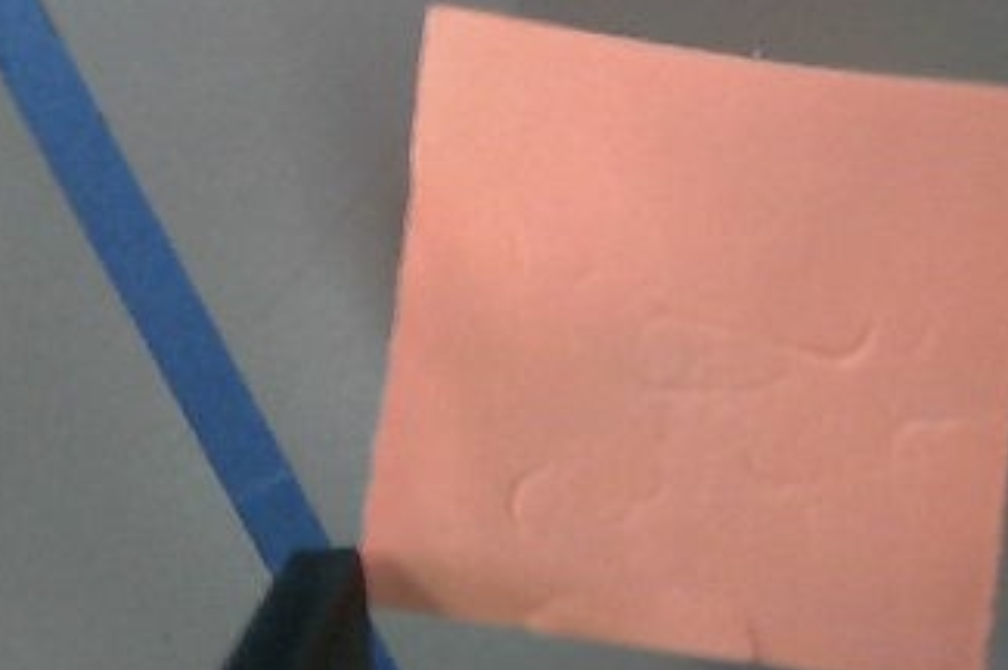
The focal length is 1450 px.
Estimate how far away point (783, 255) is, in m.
0.14
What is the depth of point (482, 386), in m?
0.14
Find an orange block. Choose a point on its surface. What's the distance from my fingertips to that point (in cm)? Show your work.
Where the fingertips would meet: at (803, 582), depth ≈ 15.9 cm
Orange block: at (718, 290), depth ≈ 13.9 cm
Forward = object depth − fingertip depth = 13.9 − 15.9 = -2.0 cm
Right of the fingertips ≈ -1.0 cm
Down from the fingertips ≈ -3.3 cm
Straight-line distance = √(forward² + right² + down²) = √((-2.0)² + (-1.0)² + (-3.3)²) = 4.0 cm
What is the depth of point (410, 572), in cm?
14.3
